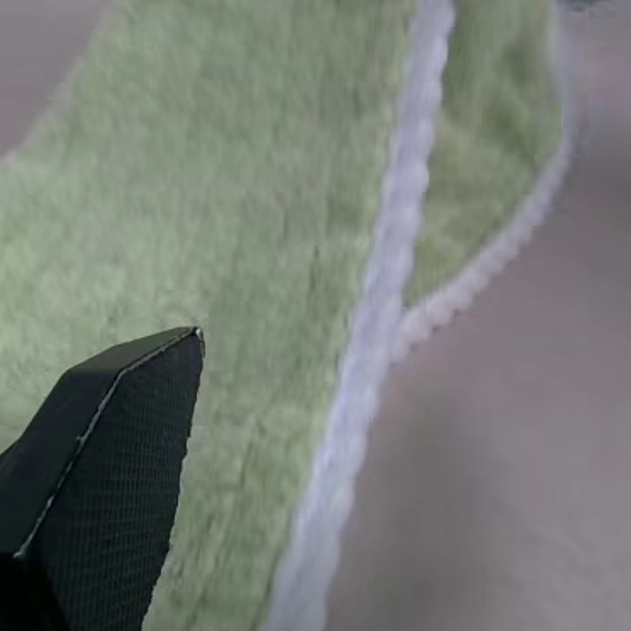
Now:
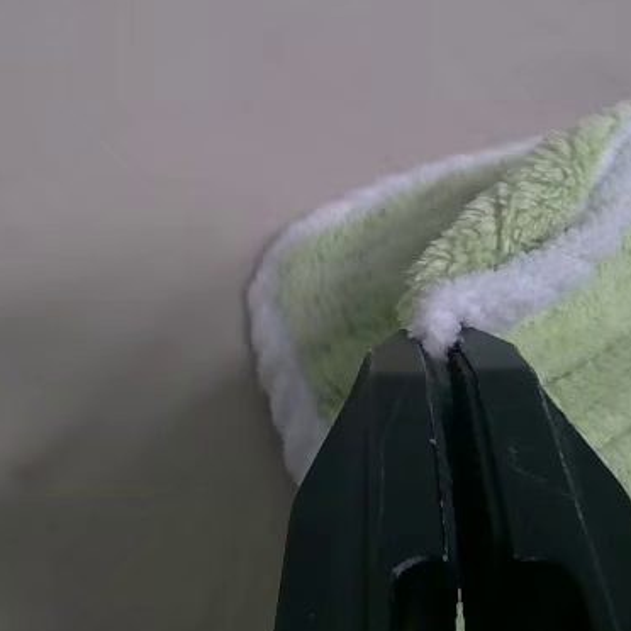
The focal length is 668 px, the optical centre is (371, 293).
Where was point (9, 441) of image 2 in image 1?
out of view
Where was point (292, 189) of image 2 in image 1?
out of view
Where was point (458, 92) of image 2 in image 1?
out of view
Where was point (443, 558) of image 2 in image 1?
on the gripper
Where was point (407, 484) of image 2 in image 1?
on the gripper
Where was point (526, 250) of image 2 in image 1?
out of view
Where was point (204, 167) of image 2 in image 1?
out of view
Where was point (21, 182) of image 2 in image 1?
out of view
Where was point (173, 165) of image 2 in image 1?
out of view
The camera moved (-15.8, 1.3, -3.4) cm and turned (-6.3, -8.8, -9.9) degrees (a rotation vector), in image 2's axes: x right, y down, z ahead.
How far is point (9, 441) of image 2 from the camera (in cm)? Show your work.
In image 1: out of view, so can't triangulate
Depth by eye ≈ 12.3 cm
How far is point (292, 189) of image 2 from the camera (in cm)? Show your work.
In image 1: out of view, so can't triangulate
Depth by eye ≈ 17.0 cm
